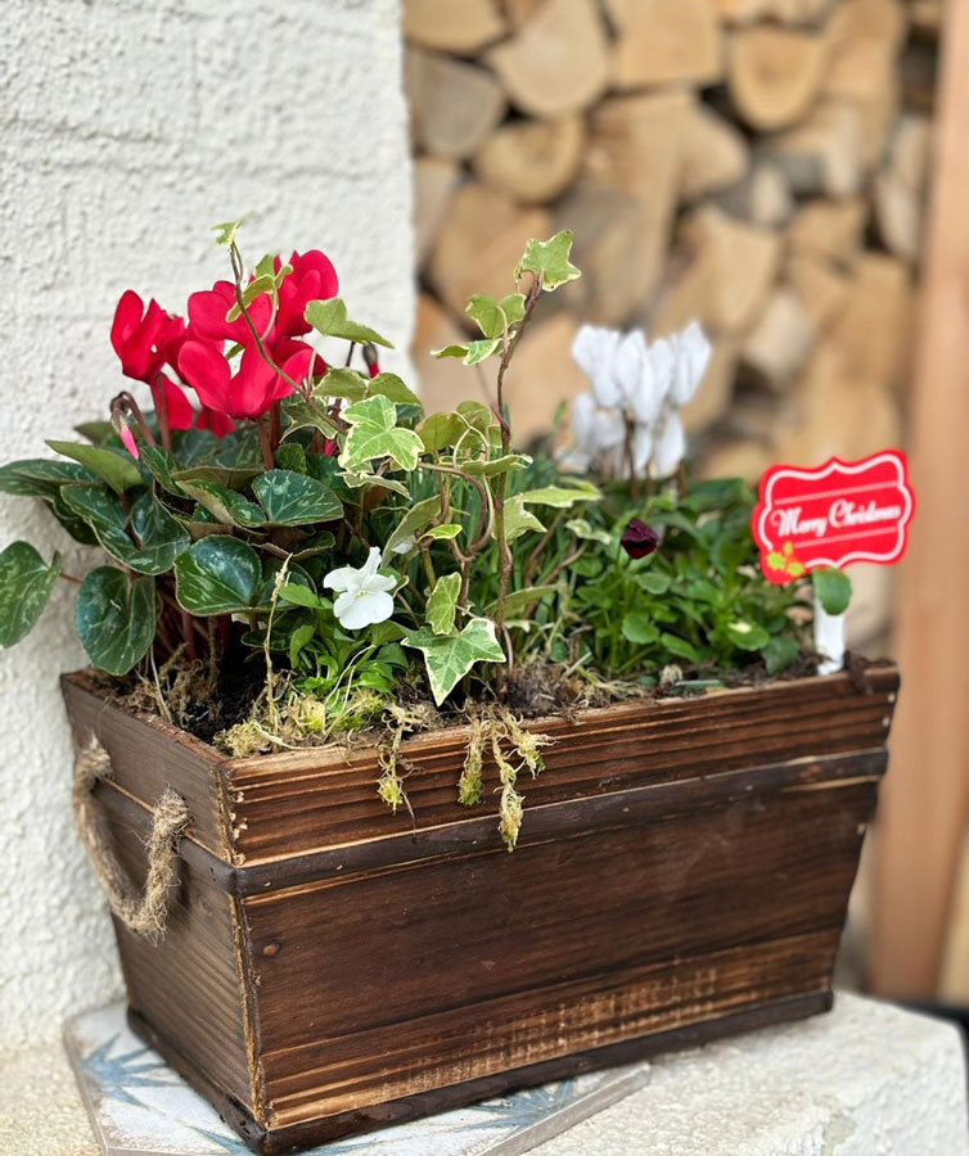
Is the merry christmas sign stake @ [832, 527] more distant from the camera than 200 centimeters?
no

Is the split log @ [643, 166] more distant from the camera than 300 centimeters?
no

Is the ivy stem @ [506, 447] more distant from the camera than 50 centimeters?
yes

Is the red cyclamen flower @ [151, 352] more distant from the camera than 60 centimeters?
yes

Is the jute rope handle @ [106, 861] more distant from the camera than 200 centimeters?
no

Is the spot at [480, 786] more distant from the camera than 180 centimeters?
no

